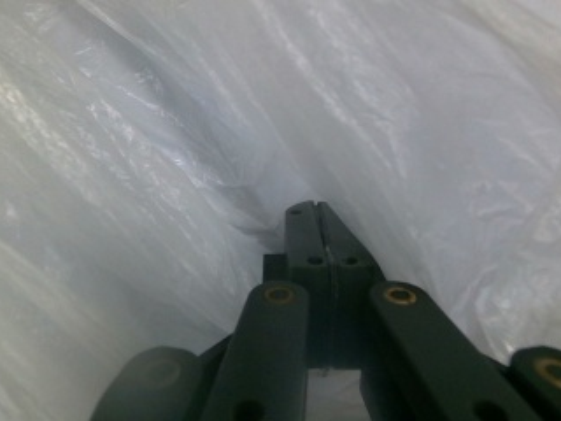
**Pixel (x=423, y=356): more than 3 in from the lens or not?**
no

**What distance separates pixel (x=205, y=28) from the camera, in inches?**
The z-distance from the camera to pixel (x=205, y=28) is 5.1 in.

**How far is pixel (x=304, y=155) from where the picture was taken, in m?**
Pixel (x=304, y=155) is at a depth of 0.134 m.

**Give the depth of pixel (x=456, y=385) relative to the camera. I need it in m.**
Pixel (x=456, y=385) is at a depth of 0.051 m.

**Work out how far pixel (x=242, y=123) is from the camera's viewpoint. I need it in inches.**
Relative to the camera, pixel (x=242, y=123) sits at a depth of 5.2 in.

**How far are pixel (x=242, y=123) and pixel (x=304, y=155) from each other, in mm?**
The straight-line distance between pixel (x=242, y=123) and pixel (x=304, y=155) is 24 mm.

